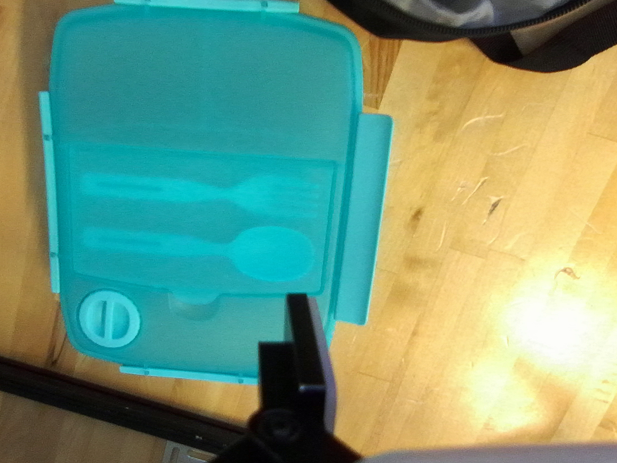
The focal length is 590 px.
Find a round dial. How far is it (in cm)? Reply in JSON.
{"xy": [110, 320], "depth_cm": 39.6}
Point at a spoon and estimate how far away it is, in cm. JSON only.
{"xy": [273, 252], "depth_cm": 37.0}
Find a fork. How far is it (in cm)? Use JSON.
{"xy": [205, 189], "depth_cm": 36.1}
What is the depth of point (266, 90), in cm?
34.0
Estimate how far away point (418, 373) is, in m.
0.475
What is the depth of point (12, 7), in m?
0.412
